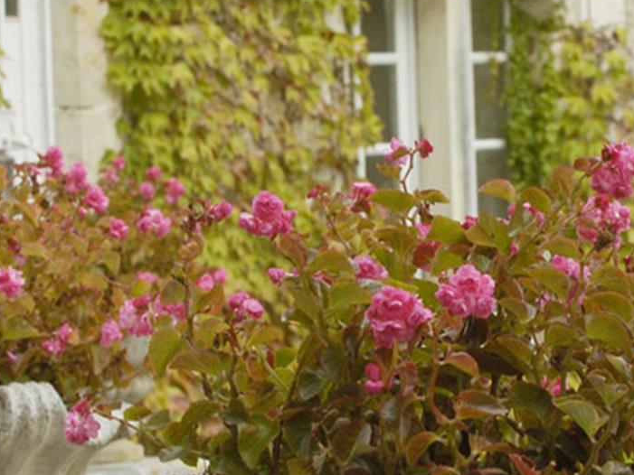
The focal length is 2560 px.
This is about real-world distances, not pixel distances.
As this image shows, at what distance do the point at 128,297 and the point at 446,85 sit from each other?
537 cm

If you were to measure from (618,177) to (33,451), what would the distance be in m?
1.86

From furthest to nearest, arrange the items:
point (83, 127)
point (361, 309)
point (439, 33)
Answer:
point (439, 33), point (83, 127), point (361, 309)

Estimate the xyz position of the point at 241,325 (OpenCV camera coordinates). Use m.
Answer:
(-0.10, 0.11, 3.29)

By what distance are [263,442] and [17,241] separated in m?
2.34

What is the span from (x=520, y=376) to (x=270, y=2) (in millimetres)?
6601

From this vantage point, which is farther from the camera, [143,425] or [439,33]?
[439,33]

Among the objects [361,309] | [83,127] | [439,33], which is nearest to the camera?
[361,309]

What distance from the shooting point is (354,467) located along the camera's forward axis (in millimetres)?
3027

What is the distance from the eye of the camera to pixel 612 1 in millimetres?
11305

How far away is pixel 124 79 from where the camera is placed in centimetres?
886

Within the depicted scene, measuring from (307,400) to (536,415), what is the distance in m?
0.28

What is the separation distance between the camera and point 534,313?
10.1ft

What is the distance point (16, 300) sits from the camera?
5.08 metres

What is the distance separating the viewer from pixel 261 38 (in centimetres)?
961

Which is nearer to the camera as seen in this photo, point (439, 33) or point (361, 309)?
point (361, 309)

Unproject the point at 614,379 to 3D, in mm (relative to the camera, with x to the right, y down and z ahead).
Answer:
(359, 172, 3086)

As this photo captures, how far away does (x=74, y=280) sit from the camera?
17.6 ft

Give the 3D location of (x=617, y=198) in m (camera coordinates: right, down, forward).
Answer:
(0.38, -0.05, 3.22)

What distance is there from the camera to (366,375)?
3.05 m

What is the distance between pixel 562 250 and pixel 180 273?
51 cm

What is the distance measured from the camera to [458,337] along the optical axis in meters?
3.14
